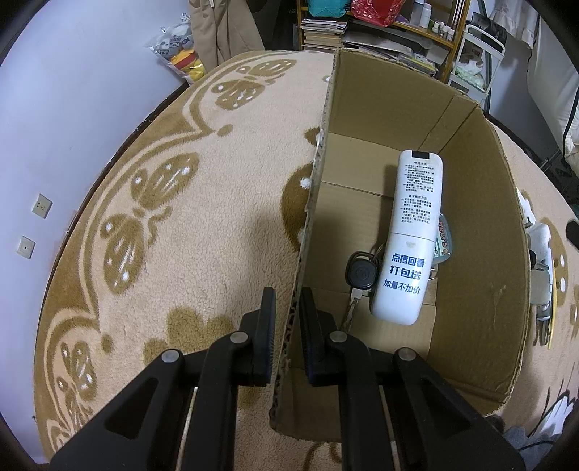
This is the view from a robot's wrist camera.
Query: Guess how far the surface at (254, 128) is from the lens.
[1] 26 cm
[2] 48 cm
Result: [1] 26 cm
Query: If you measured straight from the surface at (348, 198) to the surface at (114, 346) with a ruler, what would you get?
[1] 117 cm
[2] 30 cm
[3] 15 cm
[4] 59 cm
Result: [2] 30 cm
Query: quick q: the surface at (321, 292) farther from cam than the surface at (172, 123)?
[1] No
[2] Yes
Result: [1] No
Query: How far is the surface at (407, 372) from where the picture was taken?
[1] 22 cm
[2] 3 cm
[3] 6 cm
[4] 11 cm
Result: [3] 6 cm
